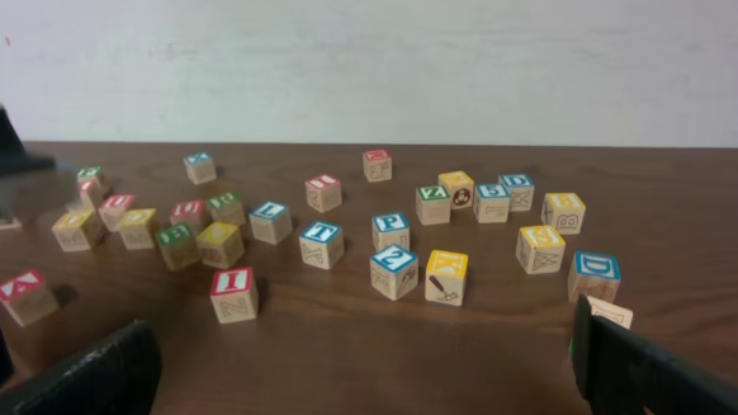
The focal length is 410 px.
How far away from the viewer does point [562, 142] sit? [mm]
588 millimeters
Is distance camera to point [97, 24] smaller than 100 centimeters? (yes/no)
Yes
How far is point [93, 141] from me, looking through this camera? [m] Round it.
0.70 meters
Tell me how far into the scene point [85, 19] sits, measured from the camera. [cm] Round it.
60 centimeters
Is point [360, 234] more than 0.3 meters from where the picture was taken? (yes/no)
Yes
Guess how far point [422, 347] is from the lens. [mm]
301 millimeters
